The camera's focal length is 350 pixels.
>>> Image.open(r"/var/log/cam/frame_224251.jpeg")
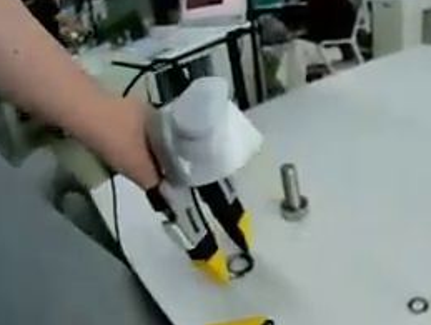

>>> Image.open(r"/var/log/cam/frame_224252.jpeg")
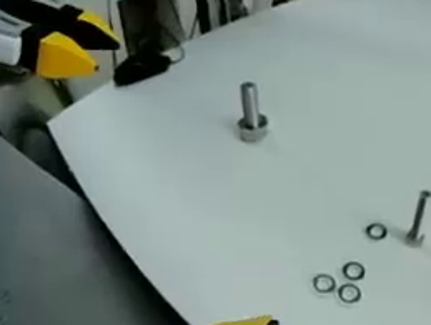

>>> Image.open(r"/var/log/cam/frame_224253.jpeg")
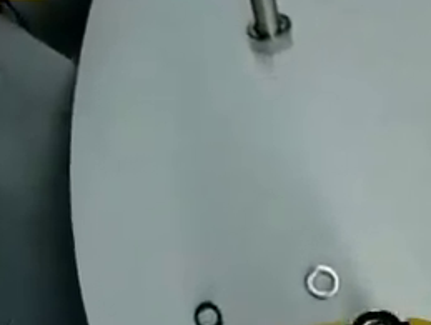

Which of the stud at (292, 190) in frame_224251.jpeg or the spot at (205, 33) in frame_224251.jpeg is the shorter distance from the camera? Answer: the stud at (292, 190) in frame_224251.jpeg
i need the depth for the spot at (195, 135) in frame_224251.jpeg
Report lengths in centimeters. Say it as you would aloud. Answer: twenty-five centimetres
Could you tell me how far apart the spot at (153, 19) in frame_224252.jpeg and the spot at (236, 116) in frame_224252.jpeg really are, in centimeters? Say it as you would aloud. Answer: two hundred fourteen centimetres
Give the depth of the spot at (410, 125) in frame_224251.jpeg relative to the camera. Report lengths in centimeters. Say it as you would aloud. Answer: fifty-five centimetres
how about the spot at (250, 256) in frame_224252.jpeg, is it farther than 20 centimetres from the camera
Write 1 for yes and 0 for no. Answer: 1
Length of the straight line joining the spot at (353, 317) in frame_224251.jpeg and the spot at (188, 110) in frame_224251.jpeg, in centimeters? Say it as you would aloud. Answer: twenty-two centimetres
